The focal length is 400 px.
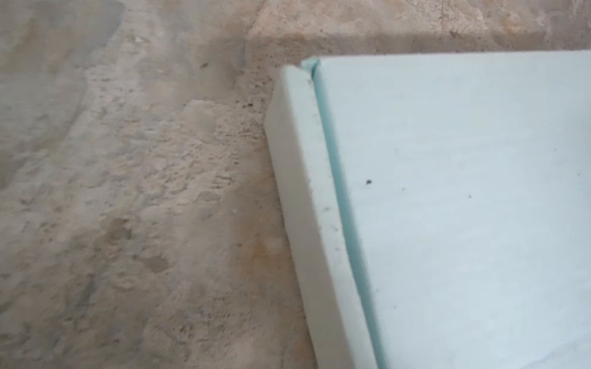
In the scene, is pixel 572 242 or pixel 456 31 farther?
pixel 456 31

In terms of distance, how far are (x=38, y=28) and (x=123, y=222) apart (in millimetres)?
56

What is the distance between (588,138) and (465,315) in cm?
8.2

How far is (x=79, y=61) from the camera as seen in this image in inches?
5.11

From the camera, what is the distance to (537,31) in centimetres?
19.2

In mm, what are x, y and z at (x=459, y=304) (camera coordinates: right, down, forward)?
(45, 31, 101)

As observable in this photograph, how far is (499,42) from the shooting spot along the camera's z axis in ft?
0.598

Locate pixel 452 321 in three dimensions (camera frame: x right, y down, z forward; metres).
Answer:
(0.042, 0.034, 0.099)

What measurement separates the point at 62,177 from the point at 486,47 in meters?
0.172

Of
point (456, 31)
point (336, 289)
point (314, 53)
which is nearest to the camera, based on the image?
point (336, 289)

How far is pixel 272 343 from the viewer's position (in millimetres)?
126

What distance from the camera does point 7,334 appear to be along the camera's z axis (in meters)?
0.110

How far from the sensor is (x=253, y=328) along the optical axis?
0.412ft

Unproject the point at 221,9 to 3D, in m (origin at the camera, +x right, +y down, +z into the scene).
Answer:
(-0.023, -0.054, 0.146)

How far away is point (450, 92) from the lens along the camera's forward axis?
11.6 centimetres

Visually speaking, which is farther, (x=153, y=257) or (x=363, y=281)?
(x=153, y=257)

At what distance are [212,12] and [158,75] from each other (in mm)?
28

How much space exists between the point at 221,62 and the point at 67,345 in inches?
3.52

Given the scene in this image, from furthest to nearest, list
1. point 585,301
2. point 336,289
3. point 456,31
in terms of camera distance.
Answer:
point 456,31 > point 585,301 > point 336,289

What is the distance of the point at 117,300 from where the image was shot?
11.8 cm

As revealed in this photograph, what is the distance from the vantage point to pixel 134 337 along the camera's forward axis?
0.384 feet

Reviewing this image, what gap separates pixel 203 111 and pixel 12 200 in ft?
0.179

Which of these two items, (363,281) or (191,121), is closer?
(363,281)
